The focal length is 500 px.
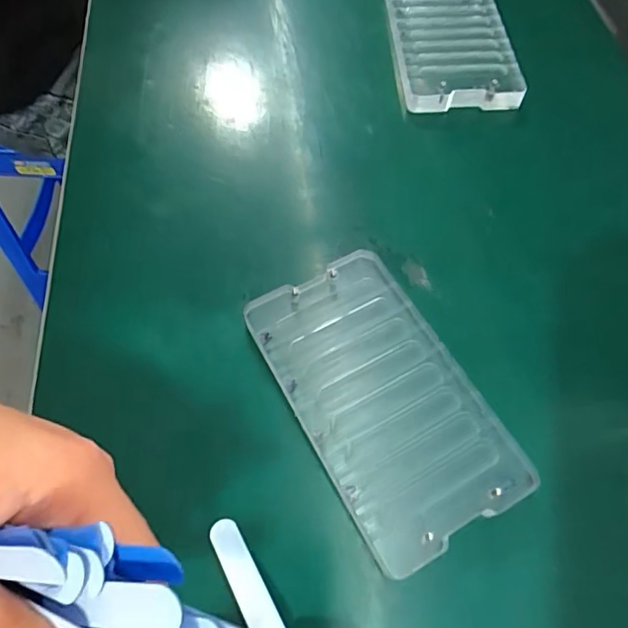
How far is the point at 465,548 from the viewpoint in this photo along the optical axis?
185 mm

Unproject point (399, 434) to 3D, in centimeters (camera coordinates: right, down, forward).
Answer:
(3.4, 4.7, 19.6)

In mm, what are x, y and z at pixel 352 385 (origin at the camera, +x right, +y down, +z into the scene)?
(16, 29, 204)

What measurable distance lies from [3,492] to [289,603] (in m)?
0.103

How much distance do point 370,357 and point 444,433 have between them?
0.042 metres

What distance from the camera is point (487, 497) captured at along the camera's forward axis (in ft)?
0.602

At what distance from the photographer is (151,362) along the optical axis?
222mm

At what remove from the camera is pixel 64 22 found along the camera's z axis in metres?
0.623

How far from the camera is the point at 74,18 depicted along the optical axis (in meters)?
0.617

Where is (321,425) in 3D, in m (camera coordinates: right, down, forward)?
(0.003, 0.044, 0.196)

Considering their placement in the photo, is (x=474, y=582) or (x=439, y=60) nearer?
(x=474, y=582)

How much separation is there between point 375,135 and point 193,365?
16.9cm

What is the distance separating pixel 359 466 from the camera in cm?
18.9

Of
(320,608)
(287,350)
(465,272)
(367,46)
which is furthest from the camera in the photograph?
(367,46)

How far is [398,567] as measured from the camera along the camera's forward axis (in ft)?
0.587

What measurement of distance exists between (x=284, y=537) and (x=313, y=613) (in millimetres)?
26

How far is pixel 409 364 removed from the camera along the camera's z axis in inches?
8.20

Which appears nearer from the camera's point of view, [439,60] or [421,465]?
[421,465]

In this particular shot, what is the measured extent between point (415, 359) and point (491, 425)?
0.039m

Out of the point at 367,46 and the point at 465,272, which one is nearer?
the point at 465,272

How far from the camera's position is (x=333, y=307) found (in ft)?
0.727

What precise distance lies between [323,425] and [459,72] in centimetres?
23.1

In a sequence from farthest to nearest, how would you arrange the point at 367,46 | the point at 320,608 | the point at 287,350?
the point at 367,46, the point at 287,350, the point at 320,608
